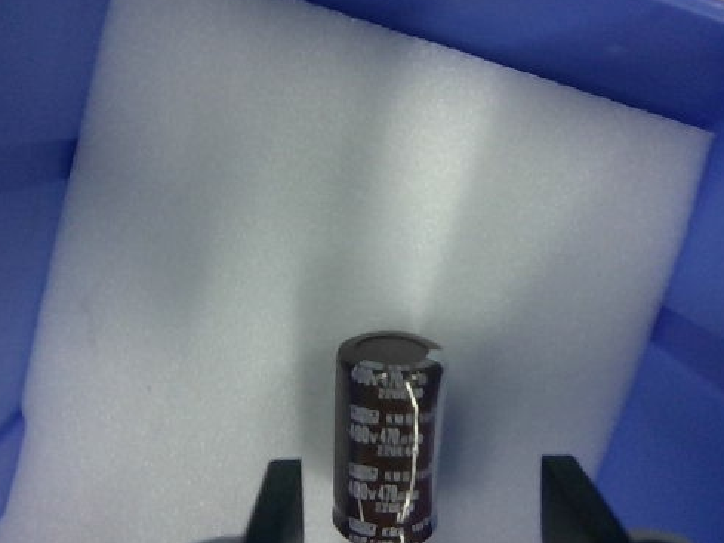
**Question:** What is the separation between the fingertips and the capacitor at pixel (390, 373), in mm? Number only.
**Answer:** 40

